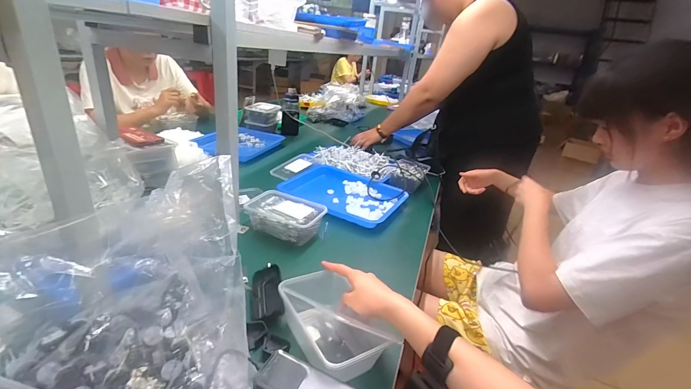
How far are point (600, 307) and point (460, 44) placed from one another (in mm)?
855

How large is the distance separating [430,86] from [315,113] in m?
0.88

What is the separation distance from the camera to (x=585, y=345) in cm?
65.7

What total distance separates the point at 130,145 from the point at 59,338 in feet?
1.86

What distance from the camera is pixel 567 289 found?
0.61 m

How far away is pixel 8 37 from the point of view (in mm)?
329

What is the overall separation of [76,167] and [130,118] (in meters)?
0.98

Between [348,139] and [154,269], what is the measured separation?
992mm

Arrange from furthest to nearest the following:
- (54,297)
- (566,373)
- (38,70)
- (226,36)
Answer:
1. (566,373)
2. (226,36)
3. (54,297)
4. (38,70)

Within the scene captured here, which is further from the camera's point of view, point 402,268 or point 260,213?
point 402,268

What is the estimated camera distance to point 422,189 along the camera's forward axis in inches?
40.33

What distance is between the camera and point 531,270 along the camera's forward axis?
2.259 feet

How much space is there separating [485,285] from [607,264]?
335mm

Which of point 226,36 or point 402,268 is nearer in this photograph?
point 226,36

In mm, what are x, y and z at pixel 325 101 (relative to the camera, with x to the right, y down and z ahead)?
(-122, -562, 1963)

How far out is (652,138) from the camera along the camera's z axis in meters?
0.65

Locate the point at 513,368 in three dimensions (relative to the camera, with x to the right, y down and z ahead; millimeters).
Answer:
(397, 411, 764)

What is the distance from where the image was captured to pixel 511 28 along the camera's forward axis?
3.388 feet

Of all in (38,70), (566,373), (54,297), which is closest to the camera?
(38,70)

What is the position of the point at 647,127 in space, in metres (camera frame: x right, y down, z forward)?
(0.604, -0.134, 0.649)

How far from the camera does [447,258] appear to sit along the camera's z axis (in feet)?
3.40

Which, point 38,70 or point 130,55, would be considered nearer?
point 38,70

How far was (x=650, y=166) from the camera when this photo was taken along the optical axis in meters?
0.71
